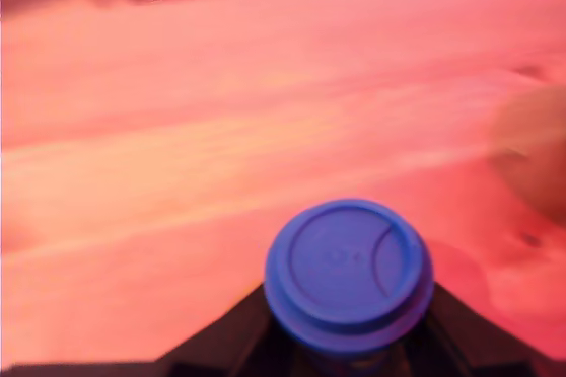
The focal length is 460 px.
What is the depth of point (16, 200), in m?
0.150
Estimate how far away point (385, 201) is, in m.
0.156
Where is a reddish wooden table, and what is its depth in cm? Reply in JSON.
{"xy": [203, 128], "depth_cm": 17.6}
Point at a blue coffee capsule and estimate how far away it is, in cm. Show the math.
Pixel: (348, 270)
Edge pixels: (290, 220), (405, 335)
Size in pixels = sqrt((405 - 290)^2 + (335 - 220)^2) = 163 px
Physical size ≈ 3.1 cm
Distance from the camera = focal length * physical size / size in pixels = 460 * 3.1 / 163 = 8.7 cm
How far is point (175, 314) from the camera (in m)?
0.127
